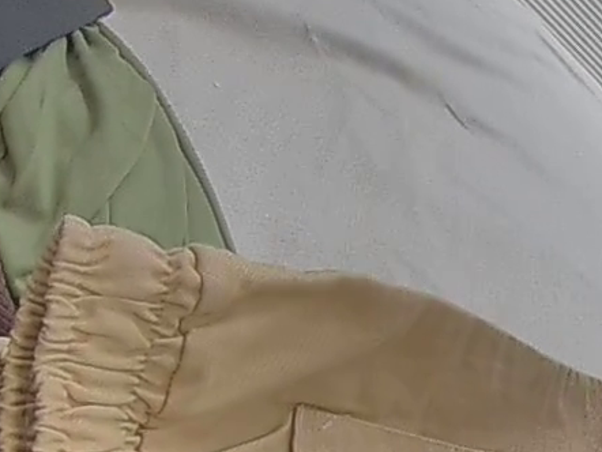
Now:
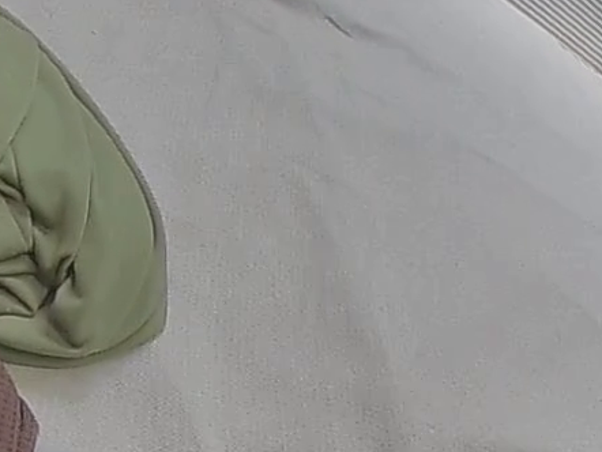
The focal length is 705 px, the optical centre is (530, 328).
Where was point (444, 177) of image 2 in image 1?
[534, 288]
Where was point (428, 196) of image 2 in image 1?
[515, 306]
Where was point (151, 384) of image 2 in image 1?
out of view
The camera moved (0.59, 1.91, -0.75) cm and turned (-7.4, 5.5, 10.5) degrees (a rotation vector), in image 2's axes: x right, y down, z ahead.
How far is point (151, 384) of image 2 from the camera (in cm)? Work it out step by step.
Match in image 1: out of view, so can't triangulate
Estimated depth ≈ 21.6 cm
